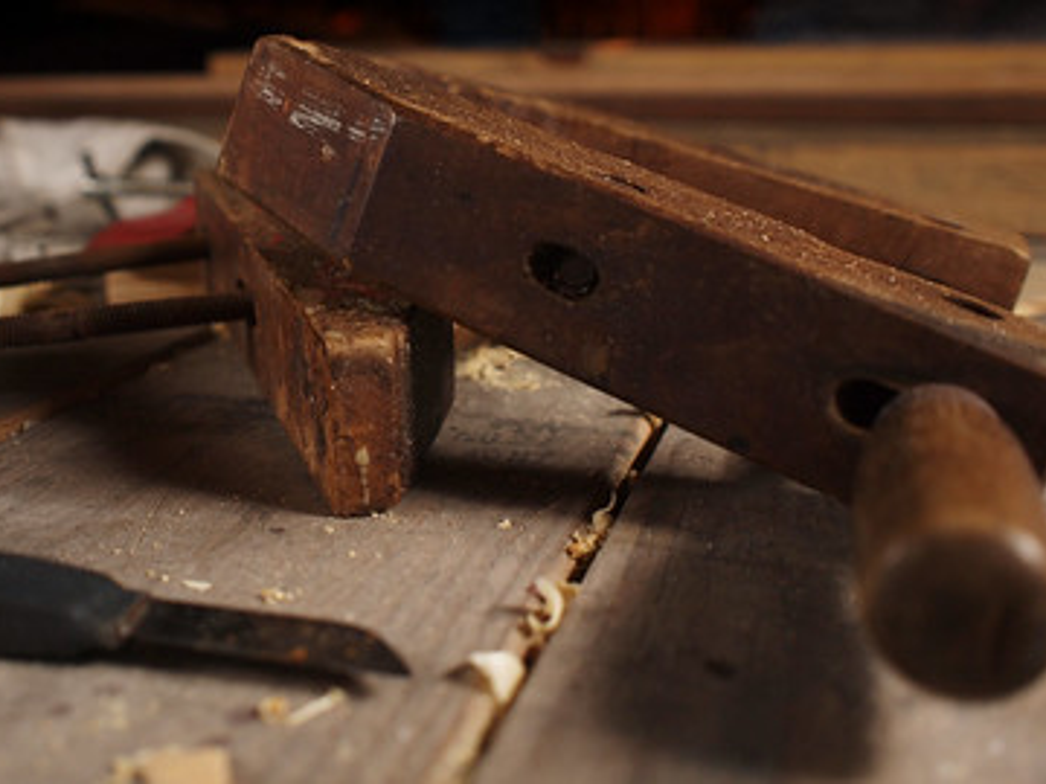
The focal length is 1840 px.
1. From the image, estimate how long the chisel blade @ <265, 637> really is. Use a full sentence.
The actual length of the chisel blade @ <265, 637> is close to 6.1cm.
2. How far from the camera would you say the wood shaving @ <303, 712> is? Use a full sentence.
From the look of it, the wood shaving @ <303, 712> is 40.7cm from the camera.
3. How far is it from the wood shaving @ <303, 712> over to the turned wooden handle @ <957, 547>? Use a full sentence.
The wood shaving @ <303, 712> and the turned wooden handle @ <957, 547> sit about 14.3cm from each other.
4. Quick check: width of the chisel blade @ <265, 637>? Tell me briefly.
The estimated width of the chisel blade @ <265, 637> is 1.1cm.
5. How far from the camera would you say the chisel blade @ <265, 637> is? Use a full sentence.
Seen from the camera, the chisel blade @ <265, 637> lies at a depth of 42.0cm.
